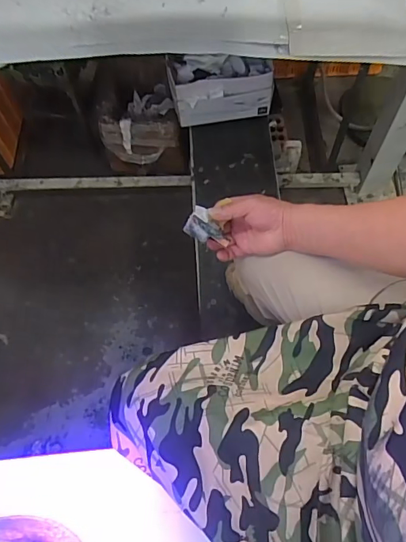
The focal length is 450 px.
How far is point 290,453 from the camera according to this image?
477 millimetres

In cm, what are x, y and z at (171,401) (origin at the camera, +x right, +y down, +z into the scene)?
(-3.5, 16.2, 56.1)

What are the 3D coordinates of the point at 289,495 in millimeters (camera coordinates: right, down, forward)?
(92, 233, 456)

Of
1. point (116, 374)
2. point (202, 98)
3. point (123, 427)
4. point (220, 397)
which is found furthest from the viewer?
point (116, 374)

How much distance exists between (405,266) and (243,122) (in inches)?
43.89

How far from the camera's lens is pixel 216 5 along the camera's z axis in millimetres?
1100

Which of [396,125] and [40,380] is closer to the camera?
[396,125]

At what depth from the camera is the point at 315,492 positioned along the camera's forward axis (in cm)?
44.6

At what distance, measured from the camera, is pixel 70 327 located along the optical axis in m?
1.604

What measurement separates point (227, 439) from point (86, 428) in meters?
1.059

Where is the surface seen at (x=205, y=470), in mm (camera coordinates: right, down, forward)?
(6, 228, 510)

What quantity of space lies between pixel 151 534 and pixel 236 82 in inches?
46.94

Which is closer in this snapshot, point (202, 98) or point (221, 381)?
point (221, 381)

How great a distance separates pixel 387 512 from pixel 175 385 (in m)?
0.324

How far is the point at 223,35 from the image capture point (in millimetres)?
1091

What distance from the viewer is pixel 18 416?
1479 millimetres

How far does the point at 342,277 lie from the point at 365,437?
315 millimetres

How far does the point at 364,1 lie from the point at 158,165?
2.941 ft

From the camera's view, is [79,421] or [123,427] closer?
[123,427]

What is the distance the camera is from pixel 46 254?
1.730 meters

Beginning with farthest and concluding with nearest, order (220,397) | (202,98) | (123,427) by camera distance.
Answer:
(202,98) > (123,427) > (220,397)

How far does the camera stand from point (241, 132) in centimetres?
147.0

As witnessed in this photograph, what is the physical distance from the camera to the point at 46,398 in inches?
58.83
